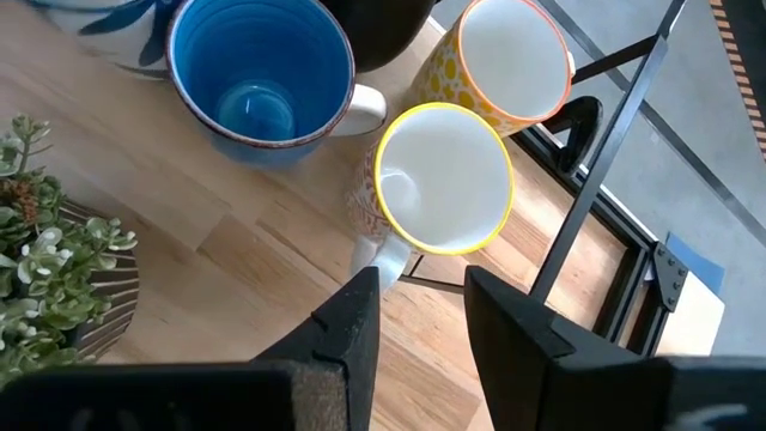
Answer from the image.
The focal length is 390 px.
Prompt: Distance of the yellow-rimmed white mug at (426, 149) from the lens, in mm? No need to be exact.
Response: 239

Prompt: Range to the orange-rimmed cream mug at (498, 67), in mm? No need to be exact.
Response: 262

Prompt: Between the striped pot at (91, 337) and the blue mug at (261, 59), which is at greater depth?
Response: blue mug

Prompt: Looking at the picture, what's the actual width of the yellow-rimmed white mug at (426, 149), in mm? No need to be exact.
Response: 102

